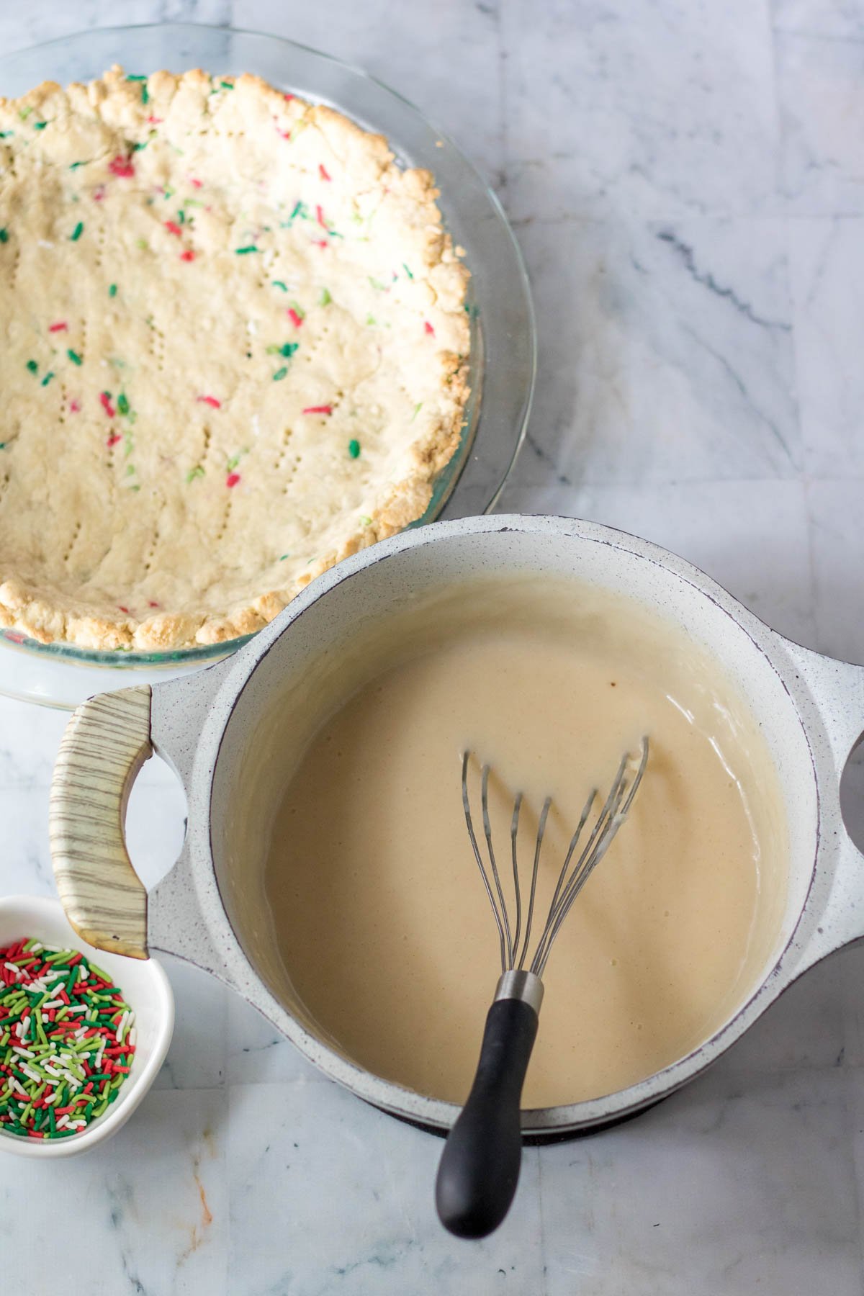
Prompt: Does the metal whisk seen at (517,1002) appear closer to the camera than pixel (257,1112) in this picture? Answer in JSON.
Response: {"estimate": true}

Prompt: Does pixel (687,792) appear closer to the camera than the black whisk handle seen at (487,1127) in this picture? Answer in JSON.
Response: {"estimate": false}

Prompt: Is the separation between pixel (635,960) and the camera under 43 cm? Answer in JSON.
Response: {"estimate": false}

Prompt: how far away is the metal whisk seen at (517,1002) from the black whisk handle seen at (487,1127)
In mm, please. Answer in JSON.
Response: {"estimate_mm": 60}

